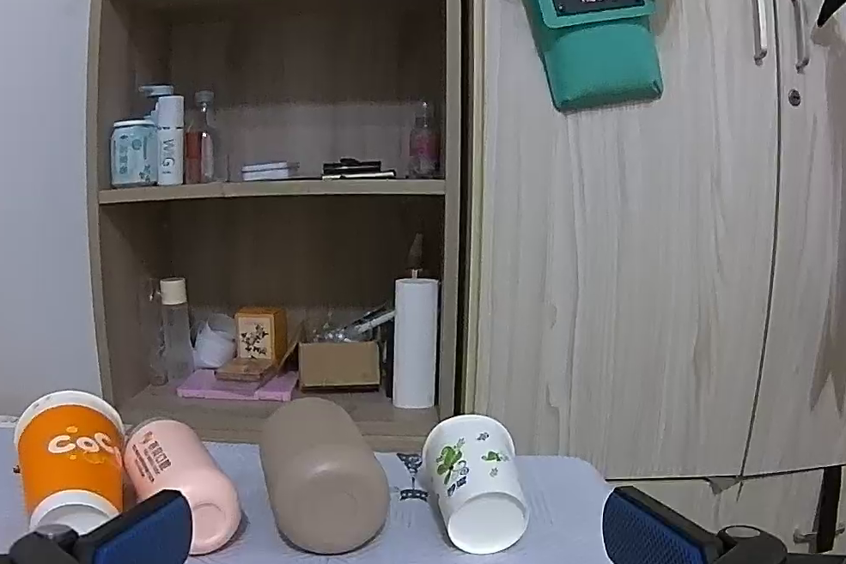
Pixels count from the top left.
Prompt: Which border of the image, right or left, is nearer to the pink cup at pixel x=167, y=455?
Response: left

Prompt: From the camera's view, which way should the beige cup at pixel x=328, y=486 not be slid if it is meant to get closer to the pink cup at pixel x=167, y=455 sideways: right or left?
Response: right

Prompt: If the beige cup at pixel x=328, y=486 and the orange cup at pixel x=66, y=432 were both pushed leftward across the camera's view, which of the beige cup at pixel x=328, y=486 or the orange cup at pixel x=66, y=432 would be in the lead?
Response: the orange cup

